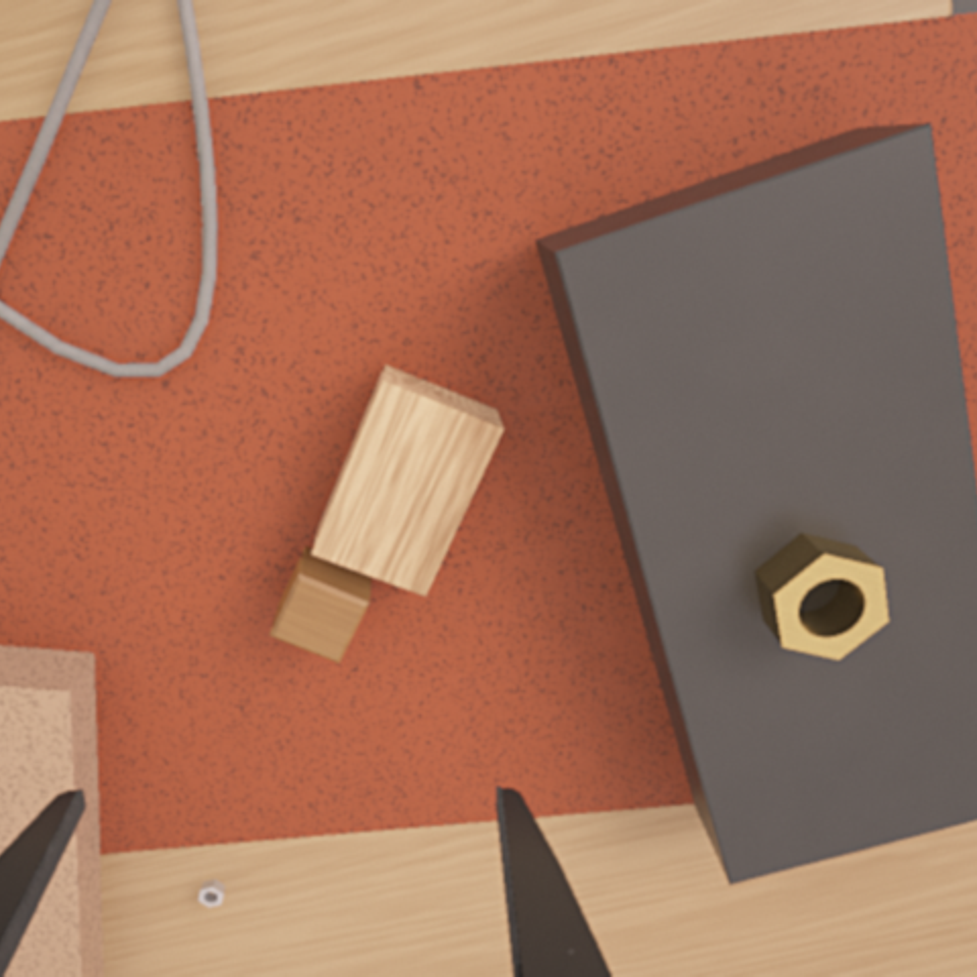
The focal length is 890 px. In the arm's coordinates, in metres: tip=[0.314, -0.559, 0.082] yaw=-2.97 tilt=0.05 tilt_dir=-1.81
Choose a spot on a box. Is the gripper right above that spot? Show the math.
Box: pixel (770, 430)
Spot straight below the gripper: (339, 521)
Gap right in the picture ≈ 0.133 m
Gap up in the picture ≈ 0.035 m
Picture right, in the arm's axes = (cos(yaw), sin(yaw)) = (cos(-2.97), sin(-2.97)) = (-0.985, -0.171)
Picture up, in the arm's axes = (-sin(yaw), cos(yaw)) = (0.171, -0.985)
Move = gap right · picture right + gap up · picture up = 0.133 · (-0.985, -0.171) + 0.035 · (0.171, -0.985) = (-0.125, -0.057) m
Goal = tip + move = (0.314, -0.559) + (-0.125, -0.057) = (0.189, -0.616) m
Distance to move = √((-0.125)² + (-0.057)²) = 0.137 m
Lined up (within 0.02 m)? 0.137 ≥ 0.02, so no
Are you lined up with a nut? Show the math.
Nut: pixel (837, 613)
Spot straight below the gripper: (339, 521)
Gap right in the picture ≈ 0.158 m
Gap up in the picture ≈ -0.024 m
Picture right, in the arm's axes = (cos(yaw), sin(yaw)) = (cos(-2.97), sin(-2.97)) = (-0.985, -0.171)
Picture up, in the arm's axes = (-sin(yaw), cos(yaw)) = (0.171, -0.985)
Move = gap right · picture right + gap up · picture up = 0.158 · (-0.985, -0.171) + (-0.024) · (0.171, -0.985) = (-0.160, -0.003) m
Goal = tip + move = (0.314, -0.559) + (-0.160, -0.003) = (0.154, -0.562) m
Distance to move = √((-0.160)² + (-0.003)²) = 0.160 m
Lined up (within 0.02 m)? 0.160 ≥ 0.02, so no
